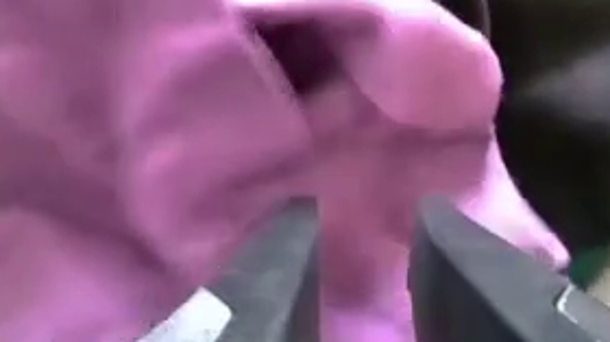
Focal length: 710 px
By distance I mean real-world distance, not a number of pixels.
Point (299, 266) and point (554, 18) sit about 8.4 centimeters from each other.
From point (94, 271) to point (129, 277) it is 0.6 centimeters.
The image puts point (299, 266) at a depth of 8.0 centimeters.
